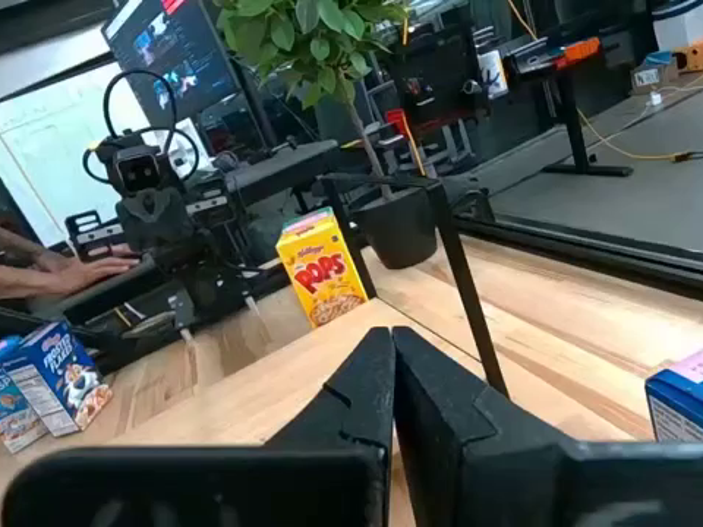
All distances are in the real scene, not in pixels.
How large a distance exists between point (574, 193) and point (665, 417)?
10.895ft

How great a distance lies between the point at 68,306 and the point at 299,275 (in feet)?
2.331

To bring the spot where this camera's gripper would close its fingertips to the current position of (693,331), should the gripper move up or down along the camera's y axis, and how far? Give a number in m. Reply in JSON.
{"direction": "down", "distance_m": 0.031}

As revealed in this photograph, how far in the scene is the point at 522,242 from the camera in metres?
0.572

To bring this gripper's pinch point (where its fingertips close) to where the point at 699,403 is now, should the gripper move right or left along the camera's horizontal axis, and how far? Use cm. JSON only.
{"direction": "right", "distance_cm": 9.7}

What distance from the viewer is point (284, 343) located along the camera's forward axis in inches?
23.00

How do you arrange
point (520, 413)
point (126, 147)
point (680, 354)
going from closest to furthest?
point (520, 413) < point (680, 354) < point (126, 147)

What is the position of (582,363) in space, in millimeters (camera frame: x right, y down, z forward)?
(173, 75, 357)

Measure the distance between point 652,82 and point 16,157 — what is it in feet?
15.886

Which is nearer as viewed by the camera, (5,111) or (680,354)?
(680,354)

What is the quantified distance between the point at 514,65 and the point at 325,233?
130.73 inches

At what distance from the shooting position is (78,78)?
9.965 ft

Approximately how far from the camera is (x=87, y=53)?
3.203 m

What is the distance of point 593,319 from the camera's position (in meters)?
0.399

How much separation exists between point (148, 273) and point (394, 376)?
1071 millimetres

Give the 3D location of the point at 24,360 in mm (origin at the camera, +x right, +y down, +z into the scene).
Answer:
(-368, 109, 528)

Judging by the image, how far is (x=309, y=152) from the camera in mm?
1202

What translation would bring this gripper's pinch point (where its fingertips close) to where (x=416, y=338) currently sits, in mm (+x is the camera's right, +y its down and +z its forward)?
(3, -3, -12)

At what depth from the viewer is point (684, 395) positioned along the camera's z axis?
0.150 m

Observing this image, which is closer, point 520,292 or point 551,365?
point 551,365

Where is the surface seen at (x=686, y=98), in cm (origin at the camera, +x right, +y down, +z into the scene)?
(272.5, -134.3, 385.3)

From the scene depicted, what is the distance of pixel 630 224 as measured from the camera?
8.165ft

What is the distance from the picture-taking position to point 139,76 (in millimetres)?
1370

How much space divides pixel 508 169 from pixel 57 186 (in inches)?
131.04

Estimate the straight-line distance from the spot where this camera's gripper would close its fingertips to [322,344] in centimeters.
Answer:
33.7

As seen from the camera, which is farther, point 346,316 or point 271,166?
point 271,166

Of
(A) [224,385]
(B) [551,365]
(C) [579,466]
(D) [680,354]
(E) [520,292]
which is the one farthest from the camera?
(E) [520,292]
